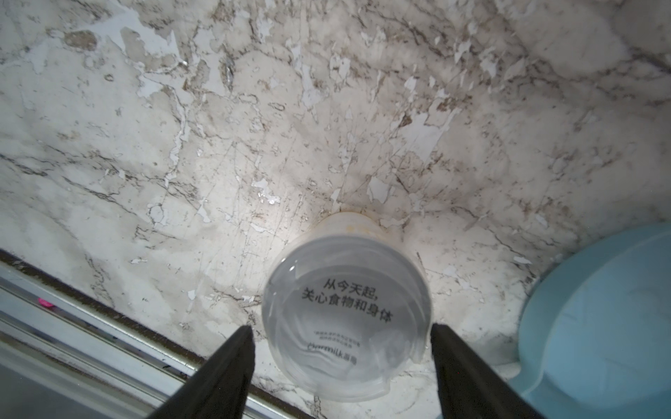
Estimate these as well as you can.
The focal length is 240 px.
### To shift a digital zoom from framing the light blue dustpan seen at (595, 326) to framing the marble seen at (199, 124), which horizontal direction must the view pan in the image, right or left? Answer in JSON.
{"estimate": "left"}

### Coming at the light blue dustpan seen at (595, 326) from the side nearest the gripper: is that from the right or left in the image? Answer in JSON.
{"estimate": "left"}

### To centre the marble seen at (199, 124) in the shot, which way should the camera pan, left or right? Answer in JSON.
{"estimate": "left"}

